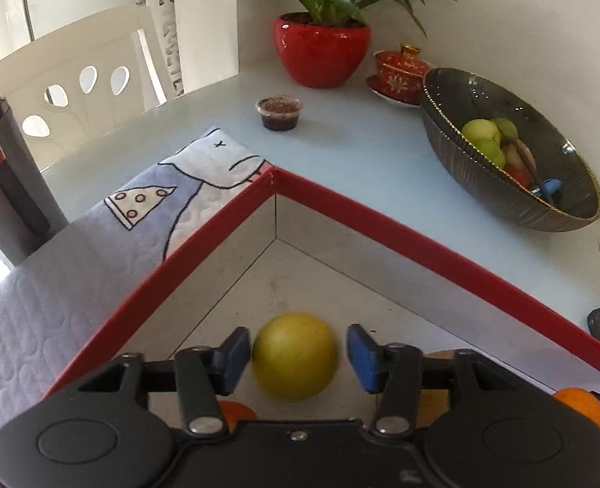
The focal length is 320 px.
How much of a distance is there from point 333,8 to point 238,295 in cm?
41.7

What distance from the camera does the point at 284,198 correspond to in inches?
7.91

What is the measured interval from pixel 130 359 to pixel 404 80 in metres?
0.46

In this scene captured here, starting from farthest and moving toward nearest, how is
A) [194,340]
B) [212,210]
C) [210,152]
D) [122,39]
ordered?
[122,39]
[210,152]
[212,210]
[194,340]

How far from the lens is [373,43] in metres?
0.49

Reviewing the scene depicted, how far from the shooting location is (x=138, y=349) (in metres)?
0.14

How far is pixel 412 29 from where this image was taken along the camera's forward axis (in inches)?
16.92

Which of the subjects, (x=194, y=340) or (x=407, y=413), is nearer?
(x=407, y=413)

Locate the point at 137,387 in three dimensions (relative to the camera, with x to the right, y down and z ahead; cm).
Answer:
(-4.3, 3.7, 7.0)

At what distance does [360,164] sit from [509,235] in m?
0.18

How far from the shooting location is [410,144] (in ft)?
1.25

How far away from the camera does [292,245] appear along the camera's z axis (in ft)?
0.76

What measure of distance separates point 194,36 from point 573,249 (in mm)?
765

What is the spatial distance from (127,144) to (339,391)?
0.37 m

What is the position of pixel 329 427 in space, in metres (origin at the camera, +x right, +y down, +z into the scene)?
(0.006, 0.039, 0.059)

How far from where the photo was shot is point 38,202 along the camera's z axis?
7.95 inches

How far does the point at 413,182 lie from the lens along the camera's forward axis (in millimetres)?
330

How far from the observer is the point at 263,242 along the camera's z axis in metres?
0.22

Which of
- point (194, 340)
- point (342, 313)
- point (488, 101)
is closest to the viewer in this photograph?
point (194, 340)

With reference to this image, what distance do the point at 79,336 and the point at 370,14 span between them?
615mm

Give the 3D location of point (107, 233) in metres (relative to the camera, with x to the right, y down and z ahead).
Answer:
(-0.151, -0.009, 0.219)

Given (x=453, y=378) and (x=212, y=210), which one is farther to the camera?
(x=212, y=210)
